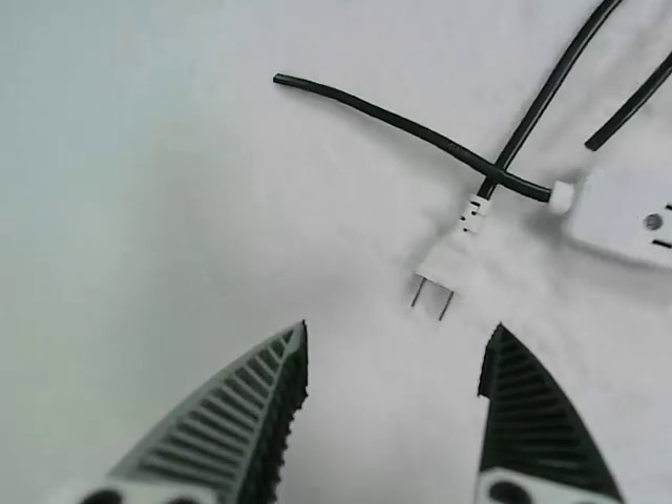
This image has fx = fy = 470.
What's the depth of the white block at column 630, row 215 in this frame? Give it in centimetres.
17.2 cm
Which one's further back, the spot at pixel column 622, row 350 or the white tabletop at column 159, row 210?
The white tabletop at column 159, row 210
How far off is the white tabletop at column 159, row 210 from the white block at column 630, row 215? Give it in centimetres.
23.4 cm
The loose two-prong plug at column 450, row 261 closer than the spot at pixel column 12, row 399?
Yes
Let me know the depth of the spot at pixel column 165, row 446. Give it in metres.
0.086 m
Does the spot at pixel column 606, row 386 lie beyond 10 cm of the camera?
Yes
